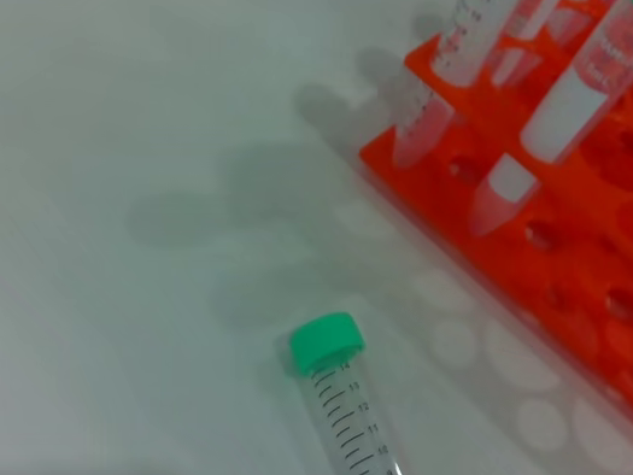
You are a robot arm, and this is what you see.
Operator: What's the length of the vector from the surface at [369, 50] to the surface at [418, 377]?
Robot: About 14.0 centimeters, straight-line.
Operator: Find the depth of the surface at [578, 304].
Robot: Depth: 25.0 centimeters.
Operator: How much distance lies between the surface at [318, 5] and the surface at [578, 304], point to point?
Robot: The distance is about 15.7 centimeters.
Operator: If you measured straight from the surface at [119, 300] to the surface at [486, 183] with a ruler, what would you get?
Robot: 12.0 centimeters or so.
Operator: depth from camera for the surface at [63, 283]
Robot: Roughly 21.2 centimeters from the viewpoint.
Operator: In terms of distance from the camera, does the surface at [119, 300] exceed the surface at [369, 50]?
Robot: No.
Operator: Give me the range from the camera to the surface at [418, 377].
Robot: 22.8 centimeters.
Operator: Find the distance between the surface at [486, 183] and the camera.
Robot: Somewhere near 23.8 centimeters.
